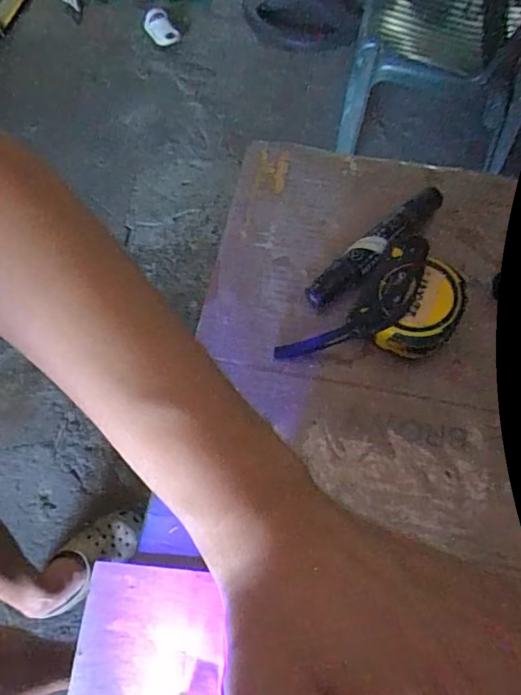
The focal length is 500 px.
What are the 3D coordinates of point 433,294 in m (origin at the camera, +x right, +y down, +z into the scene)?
(0.114, -0.035, 0.329)

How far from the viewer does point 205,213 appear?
1369 millimetres

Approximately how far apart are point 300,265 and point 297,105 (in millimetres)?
1361

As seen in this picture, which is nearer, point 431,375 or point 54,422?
point 431,375

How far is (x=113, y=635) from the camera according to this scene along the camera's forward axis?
0.915 ft

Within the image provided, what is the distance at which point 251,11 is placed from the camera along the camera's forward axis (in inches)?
66.49

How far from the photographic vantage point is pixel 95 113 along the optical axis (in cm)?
157.2

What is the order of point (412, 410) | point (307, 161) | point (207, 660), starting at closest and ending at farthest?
point (207, 660) < point (412, 410) < point (307, 161)

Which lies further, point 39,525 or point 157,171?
point 157,171

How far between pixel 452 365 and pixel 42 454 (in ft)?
3.180

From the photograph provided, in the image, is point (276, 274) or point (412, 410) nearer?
point (412, 410)

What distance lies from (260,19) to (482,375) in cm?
171.6

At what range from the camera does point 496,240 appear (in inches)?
15.33

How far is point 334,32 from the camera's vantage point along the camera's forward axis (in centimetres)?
163.3

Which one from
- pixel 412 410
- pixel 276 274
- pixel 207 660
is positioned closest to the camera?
pixel 207 660

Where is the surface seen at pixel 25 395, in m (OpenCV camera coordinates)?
(-0.537, 0.109, 1.144)

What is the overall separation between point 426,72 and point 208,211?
622 millimetres

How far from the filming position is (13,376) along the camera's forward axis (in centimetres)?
116.1

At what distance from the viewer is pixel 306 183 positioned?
417mm

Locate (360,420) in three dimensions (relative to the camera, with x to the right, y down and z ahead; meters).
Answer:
(0.068, 0.050, 0.339)

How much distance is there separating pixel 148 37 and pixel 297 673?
1890 millimetres

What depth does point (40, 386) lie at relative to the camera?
115.0 centimetres

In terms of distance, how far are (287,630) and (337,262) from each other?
0.892 feet
